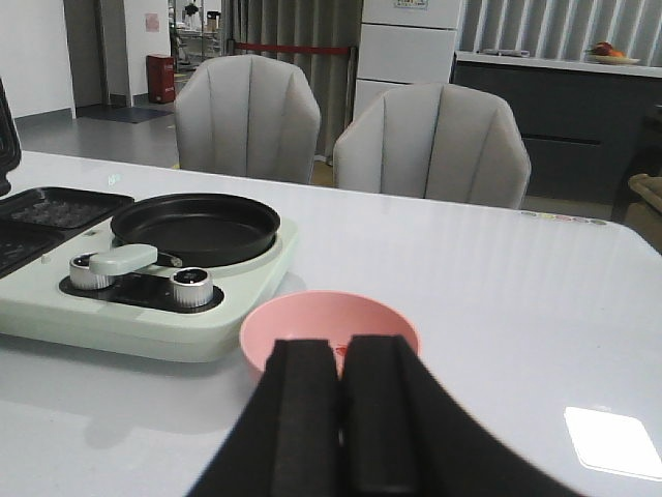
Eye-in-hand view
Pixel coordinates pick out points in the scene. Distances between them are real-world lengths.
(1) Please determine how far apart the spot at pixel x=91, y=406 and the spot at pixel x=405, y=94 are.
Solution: About 1129 millimetres.
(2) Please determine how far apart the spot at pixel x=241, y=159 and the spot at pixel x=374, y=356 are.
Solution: About 1762 millimetres.
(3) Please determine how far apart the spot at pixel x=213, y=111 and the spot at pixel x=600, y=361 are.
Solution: About 1522 millimetres.
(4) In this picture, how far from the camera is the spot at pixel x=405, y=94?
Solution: About 1318 millimetres.
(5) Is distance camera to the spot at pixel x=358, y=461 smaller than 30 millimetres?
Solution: No.
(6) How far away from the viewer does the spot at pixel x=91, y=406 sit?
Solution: About 369 millimetres.
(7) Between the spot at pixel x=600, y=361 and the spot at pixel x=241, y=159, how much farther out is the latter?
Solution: About 1343 millimetres.
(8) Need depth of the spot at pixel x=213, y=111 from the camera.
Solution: About 1740 millimetres.
